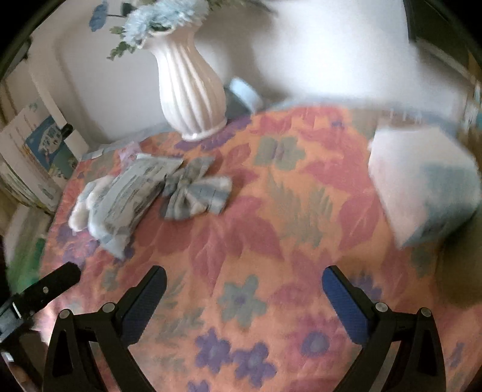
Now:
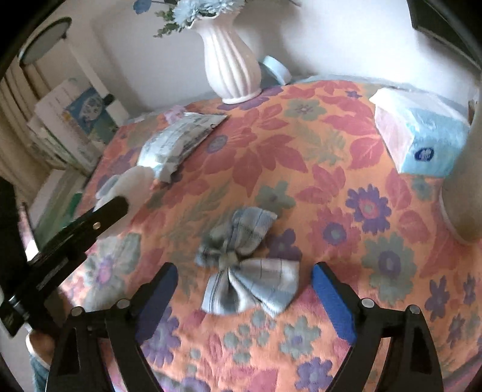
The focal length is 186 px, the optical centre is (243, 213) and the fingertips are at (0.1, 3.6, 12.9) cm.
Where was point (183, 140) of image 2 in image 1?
[132, 202]
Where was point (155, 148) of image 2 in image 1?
[102, 212]
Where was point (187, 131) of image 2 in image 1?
[136, 190]
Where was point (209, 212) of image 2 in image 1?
[166, 311]
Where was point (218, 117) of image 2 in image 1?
[173, 162]
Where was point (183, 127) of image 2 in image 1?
[131, 182]
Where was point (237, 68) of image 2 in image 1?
[196, 97]
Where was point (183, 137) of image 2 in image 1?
[132, 199]
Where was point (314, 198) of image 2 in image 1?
[291, 301]
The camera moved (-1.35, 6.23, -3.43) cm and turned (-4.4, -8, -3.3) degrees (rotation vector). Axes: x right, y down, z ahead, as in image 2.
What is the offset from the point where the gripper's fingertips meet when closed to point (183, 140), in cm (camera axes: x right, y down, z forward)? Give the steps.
In image 1: (132, 202)
Lens distortion: too large to triangulate
Depth by eye ≈ 20.7 cm
Right of the camera ≈ -7.4 cm
Down from the camera ≈ -9.0 cm
Offset = (right, down, depth) − fingertips = (-7.4, -9.0, 20.7) − (0.1, 3.6, 12.9) = (-7.5, -12.6, 7.8) cm
Is that point where the fingertips would close? no
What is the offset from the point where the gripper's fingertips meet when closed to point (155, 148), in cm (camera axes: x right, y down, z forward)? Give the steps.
In image 1: (102, 212)
Lens distortion: too large to triangulate
Depth by eye ≈ 20.8 cm
Right of the camera ≈ -11.2 cm
Down from the camera ≈ -8.4 cm
Offset = (right, down, depth) − fingertips = (-11.2, -8.4, 20.8) − (0.1, 3.6, 12.9) = (-11.3, -12.0, 7.9) cm
Is that point where the fingertips would close? no
